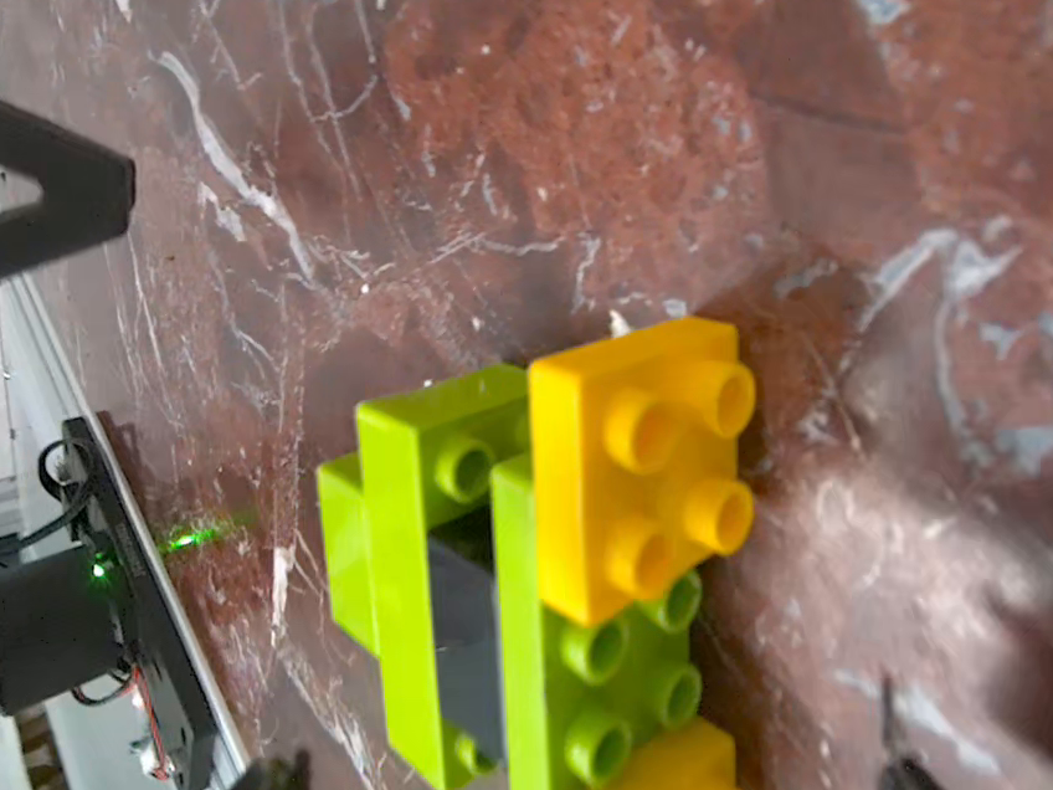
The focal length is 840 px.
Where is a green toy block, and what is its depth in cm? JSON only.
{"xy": [599, 686], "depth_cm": 12.2}
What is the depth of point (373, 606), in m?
0.152
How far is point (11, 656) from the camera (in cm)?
38.8
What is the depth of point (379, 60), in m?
0.180
